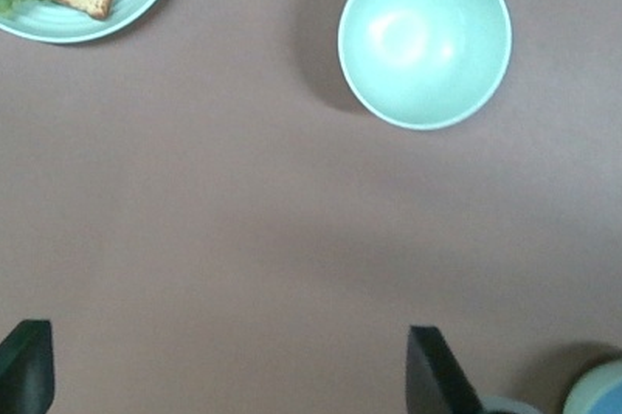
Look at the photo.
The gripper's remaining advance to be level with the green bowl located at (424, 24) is 34.8 cm.
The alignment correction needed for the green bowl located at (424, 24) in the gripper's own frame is 13.9 cm to the right and 12.1 cm up.
